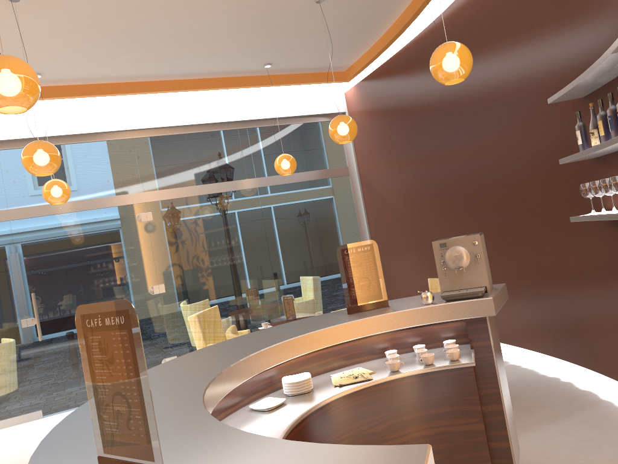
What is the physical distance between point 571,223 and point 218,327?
13.1 feet

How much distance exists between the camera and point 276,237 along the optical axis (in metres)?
7.99

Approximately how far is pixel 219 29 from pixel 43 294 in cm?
396

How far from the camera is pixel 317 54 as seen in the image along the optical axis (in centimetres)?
710

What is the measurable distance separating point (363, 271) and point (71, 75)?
487cm

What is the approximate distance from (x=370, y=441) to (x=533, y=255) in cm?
310

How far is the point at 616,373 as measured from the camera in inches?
161

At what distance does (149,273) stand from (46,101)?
2528mm

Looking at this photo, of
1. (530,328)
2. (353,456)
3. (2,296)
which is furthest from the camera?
(2,296)

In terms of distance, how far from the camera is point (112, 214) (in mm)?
7170

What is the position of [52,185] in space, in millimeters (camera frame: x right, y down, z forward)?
(-2848, -513, 5950)

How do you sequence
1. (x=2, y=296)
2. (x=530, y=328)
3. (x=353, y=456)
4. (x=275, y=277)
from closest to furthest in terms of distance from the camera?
1. (x=353, y=456)
2. (x=530, y=328)
3. (x=2, y=296)
4. (x=275, y=277)

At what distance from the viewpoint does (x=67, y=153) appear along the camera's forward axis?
23.1 ft

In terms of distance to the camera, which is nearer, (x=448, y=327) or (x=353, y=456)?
(x=353, y=456)

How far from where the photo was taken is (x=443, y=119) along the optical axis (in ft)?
20.5

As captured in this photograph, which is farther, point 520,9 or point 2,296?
point 2,296

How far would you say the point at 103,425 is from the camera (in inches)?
50.9

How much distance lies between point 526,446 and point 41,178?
6.29 m

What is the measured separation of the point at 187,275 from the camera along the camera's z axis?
7.47m

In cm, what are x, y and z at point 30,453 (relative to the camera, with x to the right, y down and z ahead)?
(-276, 219, 530)

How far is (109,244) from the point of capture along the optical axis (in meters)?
7.12

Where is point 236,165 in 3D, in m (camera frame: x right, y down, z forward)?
(-1.07, -0.98, 7.86)

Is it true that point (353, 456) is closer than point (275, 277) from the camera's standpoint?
Yes
